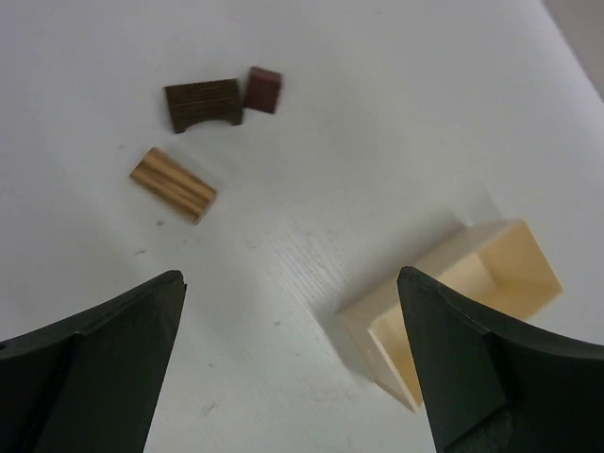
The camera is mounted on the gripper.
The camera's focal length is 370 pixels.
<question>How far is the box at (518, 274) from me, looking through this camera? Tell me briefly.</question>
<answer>338 millimetres or so.</answer>
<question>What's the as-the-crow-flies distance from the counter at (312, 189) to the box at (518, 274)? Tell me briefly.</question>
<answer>Estimated: 203 millimetres.</answer>
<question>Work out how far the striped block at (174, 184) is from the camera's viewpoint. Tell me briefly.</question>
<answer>It's roughly 286 millimetres from the lens.</answer>
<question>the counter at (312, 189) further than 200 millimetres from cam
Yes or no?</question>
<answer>yes</answer>
